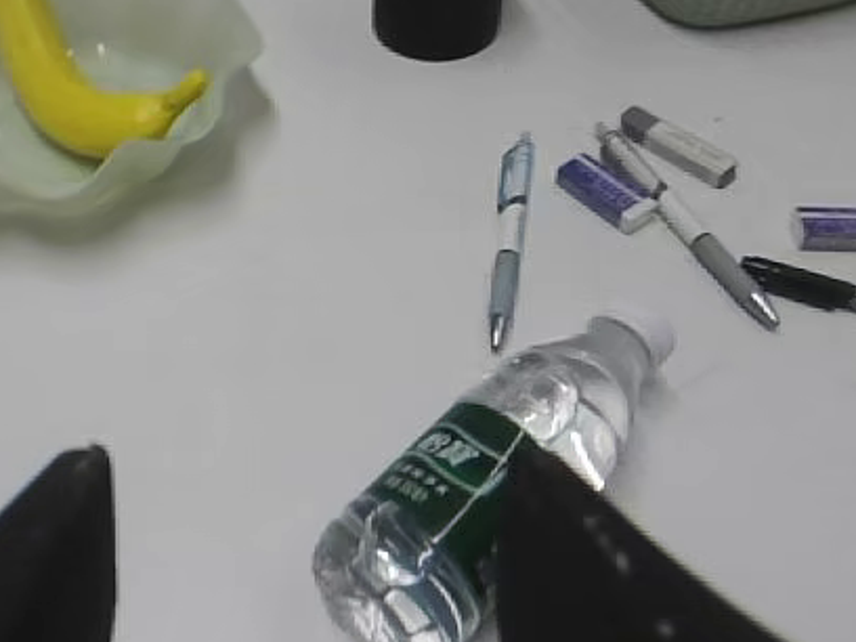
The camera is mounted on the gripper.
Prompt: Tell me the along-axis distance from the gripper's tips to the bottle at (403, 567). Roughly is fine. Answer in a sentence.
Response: The along-axis distance from the fingertips to the bottle at (403, 567) works out to 0.18 metres.

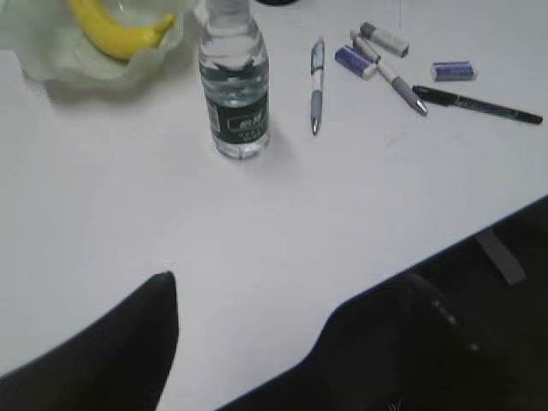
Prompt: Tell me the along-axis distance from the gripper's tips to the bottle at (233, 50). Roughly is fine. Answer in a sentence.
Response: The along-axis distance from the fingertips to the bottle at (233, 50) works out to 0.23 metres.

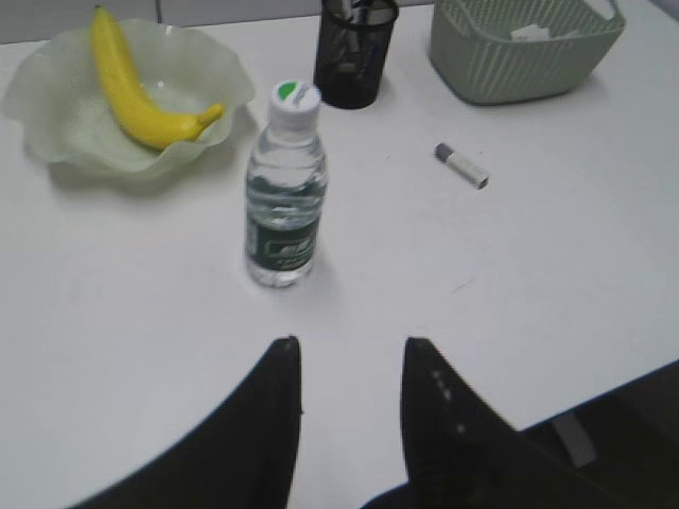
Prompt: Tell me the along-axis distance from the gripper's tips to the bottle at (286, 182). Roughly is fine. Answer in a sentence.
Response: The along-axis distance from the fingertips to the bottle at (286, 182) works out to 0.23 metres.

